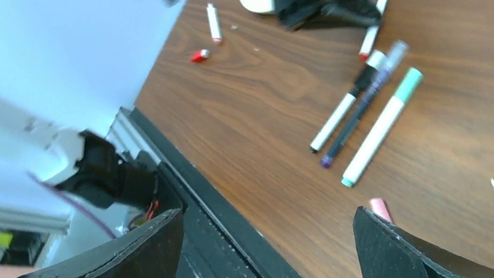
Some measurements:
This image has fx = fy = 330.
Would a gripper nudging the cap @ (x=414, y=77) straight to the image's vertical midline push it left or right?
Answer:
Left.
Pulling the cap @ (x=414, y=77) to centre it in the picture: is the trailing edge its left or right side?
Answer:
Right.
